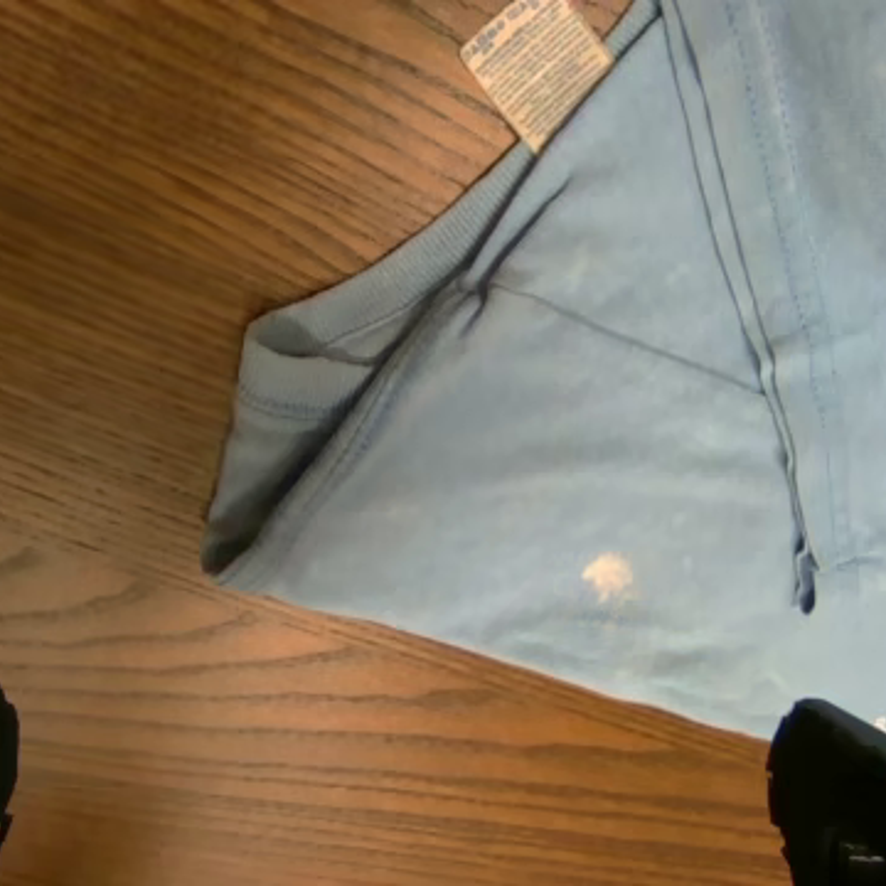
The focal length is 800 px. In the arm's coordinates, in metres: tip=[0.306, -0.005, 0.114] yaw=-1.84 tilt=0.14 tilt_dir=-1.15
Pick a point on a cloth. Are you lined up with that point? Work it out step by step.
Cloth: pixel (660, 444)
Where the gripper would land: (346, 411)
Error right in the image ≈ 0.086 m
Error up in the image ≈ -0.011 m
Image right, in the arm's axes = (cos(yaw), sin(yaw)) = (cos(-1.84), sin(-1.84)) = (-0.266, -0.964)
Image up, in the arm's axes = (-sin(yaw), cos(yaw)) = (0.964, -0.266)
Move = error right × image right + error up × image up = 0.086 × (-0.266, -0.964) + (-0.011) × (0.964, -0.266) = (-0.033, -0.080) m
Goal = tip + move = (0.306, -0.005) + (-0.033, -0.080) = (0.273, -0.085) m
Distance to move = √((-0.033)² + (-0.080)²) = 0.087 m
Lined up (within 0.02 m)? 0.087 ≥ 0.02, so no
